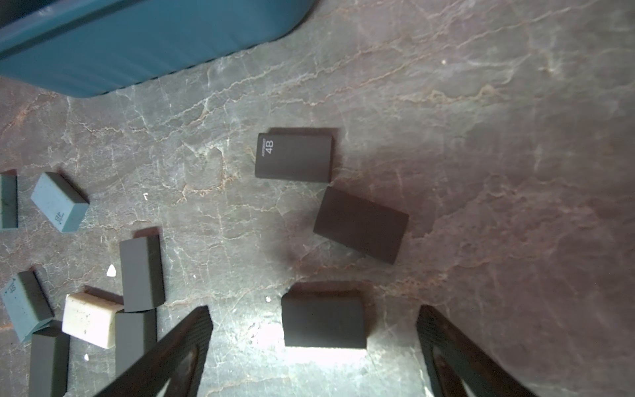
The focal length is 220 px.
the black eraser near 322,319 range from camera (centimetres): 11.7
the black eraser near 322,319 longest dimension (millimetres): 45
